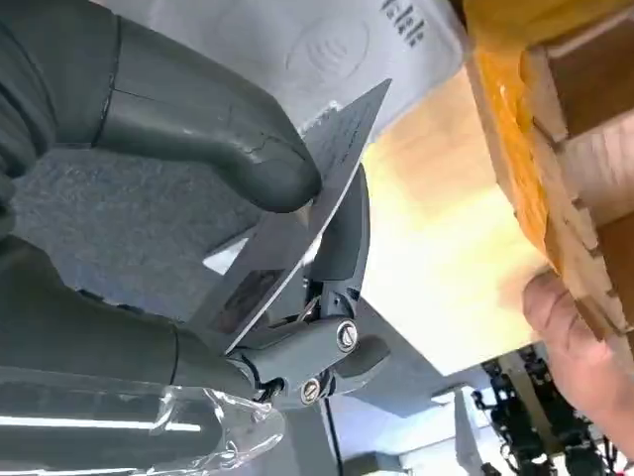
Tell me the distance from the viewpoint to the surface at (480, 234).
roughly 33.6 cm
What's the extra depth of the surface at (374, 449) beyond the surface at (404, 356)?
roughly 212.3 cm
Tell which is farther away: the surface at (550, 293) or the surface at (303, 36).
the surface at (550, 293)
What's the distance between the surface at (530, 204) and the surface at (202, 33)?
roughly 17.3 cm
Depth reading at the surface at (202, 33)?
roughly 15.9 cm
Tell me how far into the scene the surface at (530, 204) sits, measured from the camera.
roughly 21.9 cm
